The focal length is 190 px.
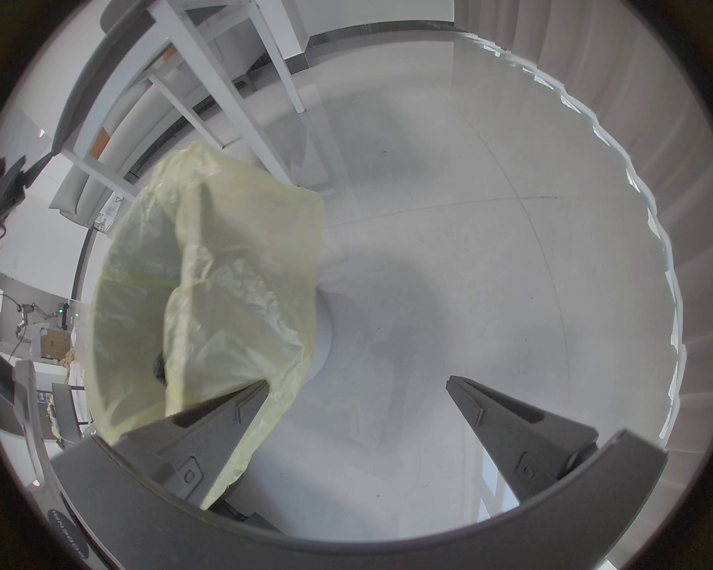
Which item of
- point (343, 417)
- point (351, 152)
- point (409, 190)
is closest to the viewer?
point (343, 417)

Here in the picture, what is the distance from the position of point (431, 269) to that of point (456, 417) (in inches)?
8.61

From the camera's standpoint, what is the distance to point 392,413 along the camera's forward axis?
0.780 feet

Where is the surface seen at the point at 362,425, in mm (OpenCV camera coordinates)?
(9, 202, 241)

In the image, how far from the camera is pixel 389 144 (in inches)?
13.87

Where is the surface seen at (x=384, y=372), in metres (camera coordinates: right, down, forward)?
(0.039, 0.121, 0.255)

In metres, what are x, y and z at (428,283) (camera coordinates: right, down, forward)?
(0.105, -0.004, 0.270)

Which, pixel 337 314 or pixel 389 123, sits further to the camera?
pixel 389 123

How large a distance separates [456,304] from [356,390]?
0.622 ft

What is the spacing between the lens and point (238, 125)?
20.4cm

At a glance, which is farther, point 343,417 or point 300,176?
point 300,176

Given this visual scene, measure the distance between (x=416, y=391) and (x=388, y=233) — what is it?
0.790 ft

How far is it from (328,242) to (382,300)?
0.441ft

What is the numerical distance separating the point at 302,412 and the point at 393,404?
5.59 inches

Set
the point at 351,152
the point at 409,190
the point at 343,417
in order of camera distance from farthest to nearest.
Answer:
the point at 351,152 > the point at 409,190 > the point at 343,417

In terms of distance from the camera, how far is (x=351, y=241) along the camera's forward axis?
0.31 meters

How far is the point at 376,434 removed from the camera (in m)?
0.23

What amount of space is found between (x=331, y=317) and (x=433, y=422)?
0.21 m

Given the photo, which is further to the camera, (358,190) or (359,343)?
(358,190)

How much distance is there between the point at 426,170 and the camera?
318mm

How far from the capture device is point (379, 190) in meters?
0.33

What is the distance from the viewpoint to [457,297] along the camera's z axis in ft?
0.84

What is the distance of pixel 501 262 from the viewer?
0.25 metres
